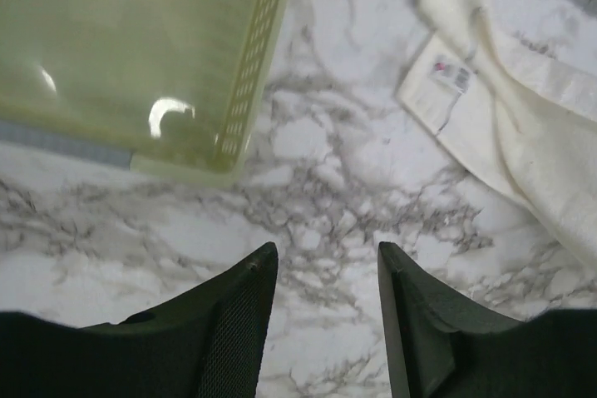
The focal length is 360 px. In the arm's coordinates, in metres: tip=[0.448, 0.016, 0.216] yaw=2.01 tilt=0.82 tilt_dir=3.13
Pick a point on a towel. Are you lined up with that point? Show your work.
Towel: at (575, 143)
Spot straight below the gripper: (241, 194)
Gap right in the picture ≈ 0.361 m
Gap up in the picture ≈ 0.047 m
Picture right, in the arm's axes = (cos(yaw), sin(yaw)) = (cos(2.01), sin(2.01)) = (-0.425, 0.905)
Picture up, in the arm's axes = (-sin(yaw), cos(yaw)) = (-0.905, -0.425)
Move = gap right × picture right + gap up × picture up = 0.361 × (-0.425, 0.905) + 0.047 × (-0.905, -0.425) = (-0.196, 0.307) m
Target = tip + move = (0.448, 0.016) + (-0.196, 0.307) = (0.252, 0.323) m
Length of the move = √((-0.196)² + 0.307²) = 0.364 m
Lined up (within 0.02 m)? 0.364 ≥ 0.02, so no
